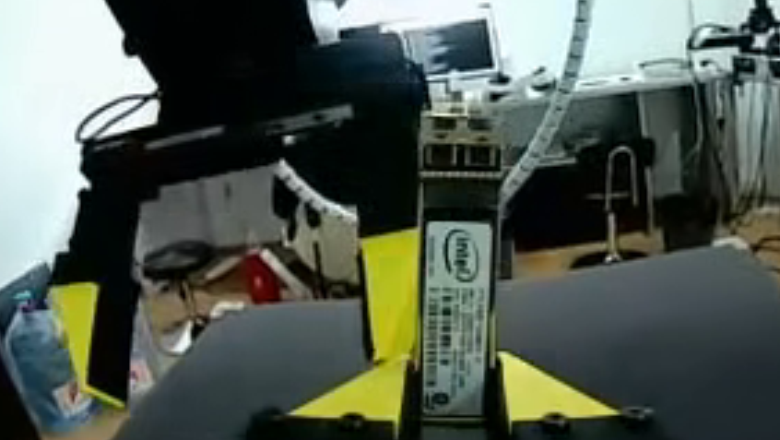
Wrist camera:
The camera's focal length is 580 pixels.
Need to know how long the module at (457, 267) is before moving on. Roughly 0.058m.
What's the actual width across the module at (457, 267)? I'd say 0.013m.
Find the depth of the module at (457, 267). Looks like 0.102m.
